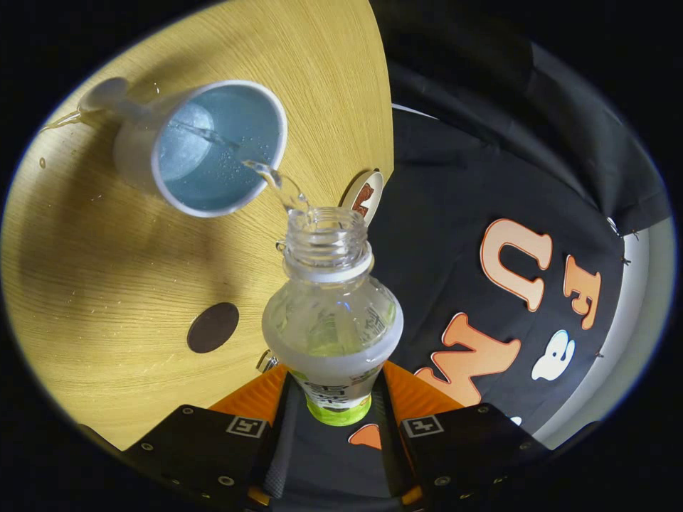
Which is the more distant of the point at <354, 370> and the point at <161, 240>? Use a full sentence.
=> Between the point at <354, 370> and the point at <161, 240>, the greater distance from the camera belongs to the point at <161, 240>.
Which one's nearer, the point at <367, 356> or the point at <358, 197>? Use a full sentence.
=> Of the point at <367, 356> and the point at <358, 197>, nearest the camera position is the point at <367, 356>.
I'd like the distance from the camera to the point at <519, 214>. Use a full sentence.
=> Seen from the camera, the point at <519, 214> lies at a depth of 62.9 cm.
